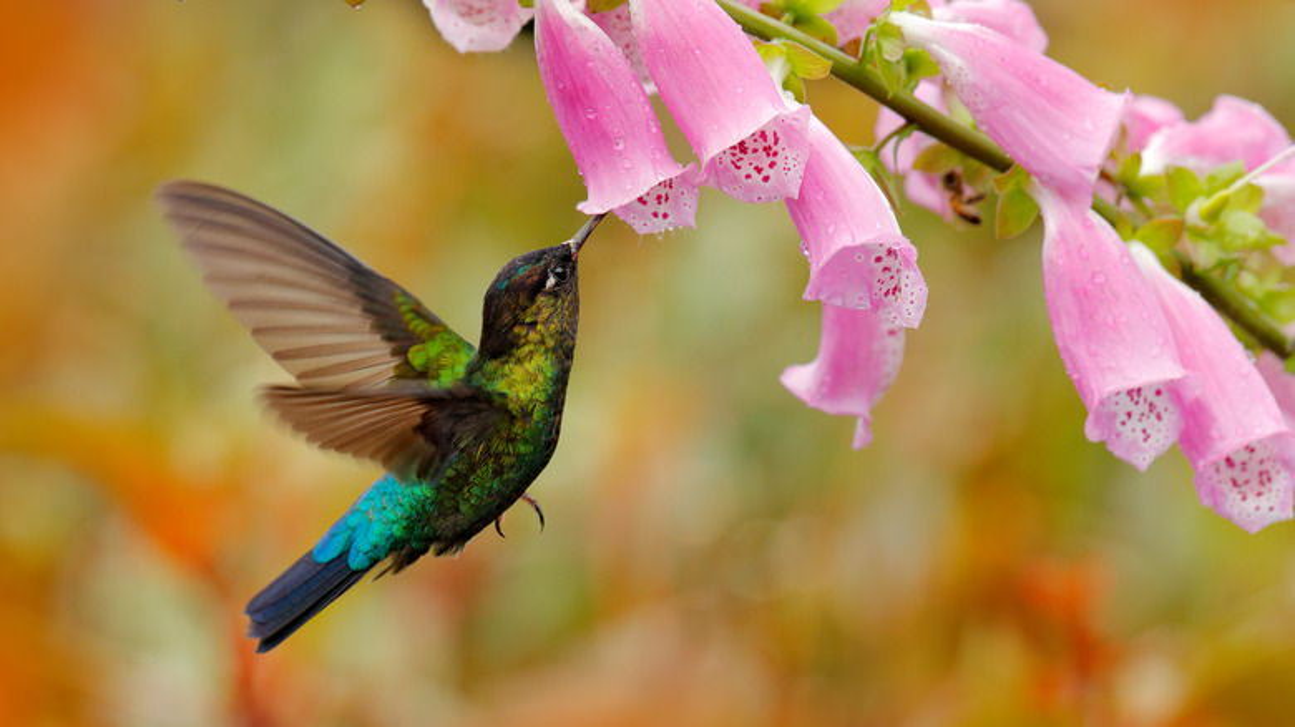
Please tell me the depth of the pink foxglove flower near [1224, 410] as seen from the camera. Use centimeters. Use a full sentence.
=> The pink foxglove flower near [1224, 410] has a depth from the camera of 26.6cm.
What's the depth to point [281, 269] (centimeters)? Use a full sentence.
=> In camera coordinates, point [281, 269] has a depth of 25.7cm.
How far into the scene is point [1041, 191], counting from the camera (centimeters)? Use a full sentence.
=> The camera is separated from point [1041, 191] by 27.0cm.
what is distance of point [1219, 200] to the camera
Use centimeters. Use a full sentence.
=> The depth at point [1219, 200] is 27.6cm.
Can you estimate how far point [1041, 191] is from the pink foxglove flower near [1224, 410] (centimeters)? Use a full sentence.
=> A string stretched from the pink foxglove flower near [1224, 410] to point [1041, 191] would measure 4.2cm.
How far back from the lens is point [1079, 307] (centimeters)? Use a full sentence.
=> In this image, the depth of point [1079, 307] is roughly 26.9cm.
